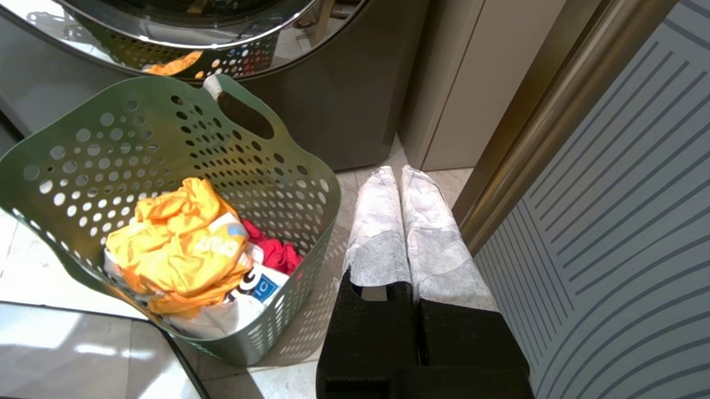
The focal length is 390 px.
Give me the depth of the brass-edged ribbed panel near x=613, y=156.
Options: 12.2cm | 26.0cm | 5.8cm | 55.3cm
26.0cm
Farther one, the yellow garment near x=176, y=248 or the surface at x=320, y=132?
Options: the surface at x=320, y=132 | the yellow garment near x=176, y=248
the surface at x=320, y=132
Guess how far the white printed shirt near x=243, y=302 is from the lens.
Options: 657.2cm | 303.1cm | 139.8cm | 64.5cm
64.5cm
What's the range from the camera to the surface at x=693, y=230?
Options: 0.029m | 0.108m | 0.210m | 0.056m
0.210m
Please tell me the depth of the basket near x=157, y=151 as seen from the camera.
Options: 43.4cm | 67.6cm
67.6cm
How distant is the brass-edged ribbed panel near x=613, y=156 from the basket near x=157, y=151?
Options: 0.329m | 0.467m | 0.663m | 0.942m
0.663m
